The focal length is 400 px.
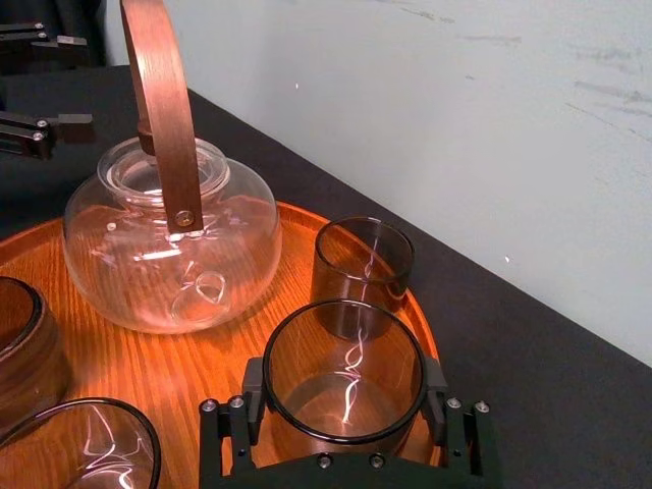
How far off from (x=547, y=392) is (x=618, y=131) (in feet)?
0.576

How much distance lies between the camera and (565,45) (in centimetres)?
26.0

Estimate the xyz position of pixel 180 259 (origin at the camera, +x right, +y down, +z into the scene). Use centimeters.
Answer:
(-8.4, 0.5, 22.7)

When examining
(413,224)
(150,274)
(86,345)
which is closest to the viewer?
(150,274)

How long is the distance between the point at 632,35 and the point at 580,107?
0.045 meters

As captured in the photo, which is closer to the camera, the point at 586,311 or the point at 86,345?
the point at 86,345

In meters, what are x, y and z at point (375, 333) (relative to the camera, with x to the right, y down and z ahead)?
(0.022, 0.040, 0.191)

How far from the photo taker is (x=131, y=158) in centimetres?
24.5

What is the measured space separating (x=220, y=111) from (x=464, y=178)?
0.388m

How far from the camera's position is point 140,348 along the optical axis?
0.833ft

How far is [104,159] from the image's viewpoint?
24.8cm

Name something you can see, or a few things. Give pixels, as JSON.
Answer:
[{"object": "smoky dark glass", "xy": [344, 372]}]

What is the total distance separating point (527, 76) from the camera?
0.931ft

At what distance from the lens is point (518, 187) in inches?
12.53

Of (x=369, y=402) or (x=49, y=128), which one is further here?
(x=49, y=128)

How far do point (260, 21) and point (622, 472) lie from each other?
1.728ft

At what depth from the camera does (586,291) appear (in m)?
0.308

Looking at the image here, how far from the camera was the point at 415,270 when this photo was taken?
0.346 meters
